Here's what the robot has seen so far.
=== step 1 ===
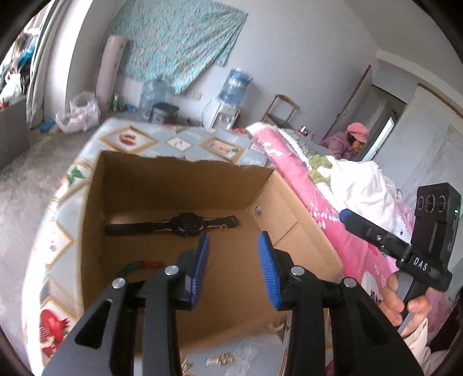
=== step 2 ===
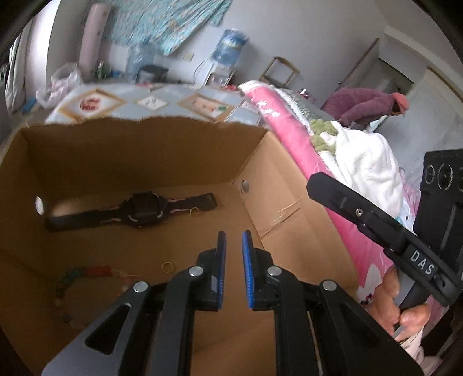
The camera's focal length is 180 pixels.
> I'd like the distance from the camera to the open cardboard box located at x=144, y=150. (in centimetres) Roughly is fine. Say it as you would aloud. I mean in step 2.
Seventeen centimetres.
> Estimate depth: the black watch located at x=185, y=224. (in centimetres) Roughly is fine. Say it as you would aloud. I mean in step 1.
Twenty-eight centimetres.
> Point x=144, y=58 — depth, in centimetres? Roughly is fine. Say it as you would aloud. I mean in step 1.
One hundred twenty-six centimetres.
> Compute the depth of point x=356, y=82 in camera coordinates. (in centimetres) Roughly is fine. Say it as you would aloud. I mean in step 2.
One hundred seventy-one centimetres.
